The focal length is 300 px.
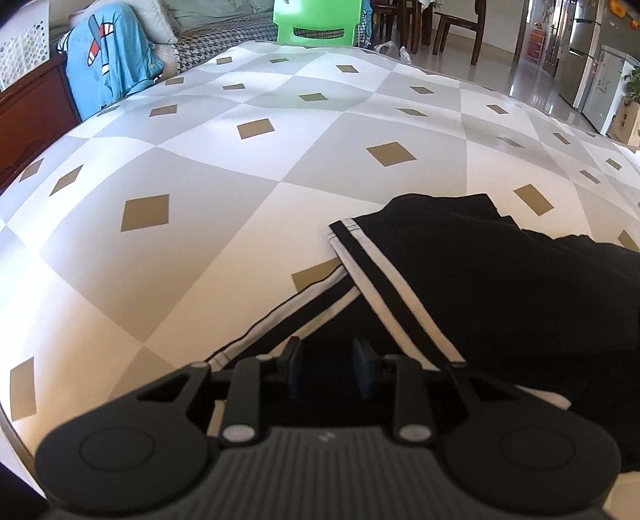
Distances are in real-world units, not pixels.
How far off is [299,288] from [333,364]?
6.2 cm

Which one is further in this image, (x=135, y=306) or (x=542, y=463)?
(x=135, y=306)

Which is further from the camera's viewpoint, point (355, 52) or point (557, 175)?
point (355, 52)

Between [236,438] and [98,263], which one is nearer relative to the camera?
[236,438]

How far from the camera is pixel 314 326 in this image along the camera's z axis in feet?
0.542

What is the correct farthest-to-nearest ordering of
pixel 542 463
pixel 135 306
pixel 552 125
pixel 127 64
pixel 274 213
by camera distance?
1. pixel 552 125
2. pixel 127 64
3. pixel 274 213
4. pixel 135 306
5. pixel 542 463

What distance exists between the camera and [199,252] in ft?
0.674

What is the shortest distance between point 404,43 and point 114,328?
8.355 ft

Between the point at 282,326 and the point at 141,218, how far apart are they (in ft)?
0.521

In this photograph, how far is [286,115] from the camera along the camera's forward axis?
0.360 meters

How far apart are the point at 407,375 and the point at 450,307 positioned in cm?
8.9

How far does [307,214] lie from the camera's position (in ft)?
0.786

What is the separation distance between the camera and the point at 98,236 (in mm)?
193

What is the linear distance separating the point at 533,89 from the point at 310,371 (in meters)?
3.070

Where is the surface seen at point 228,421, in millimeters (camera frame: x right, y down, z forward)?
(-24, 35, 63)

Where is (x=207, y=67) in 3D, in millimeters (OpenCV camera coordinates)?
(-299, -524, 573)

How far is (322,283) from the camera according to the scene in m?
0.190

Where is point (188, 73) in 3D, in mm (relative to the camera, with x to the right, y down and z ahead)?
(-331, -486, 537)

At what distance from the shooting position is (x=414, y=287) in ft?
0.560

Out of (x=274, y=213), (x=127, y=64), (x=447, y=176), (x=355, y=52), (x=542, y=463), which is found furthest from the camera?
(x=355, y=52)

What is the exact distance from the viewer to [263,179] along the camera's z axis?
0.876ft

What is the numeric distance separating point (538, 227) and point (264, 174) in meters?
0.275

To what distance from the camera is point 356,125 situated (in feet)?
1.125
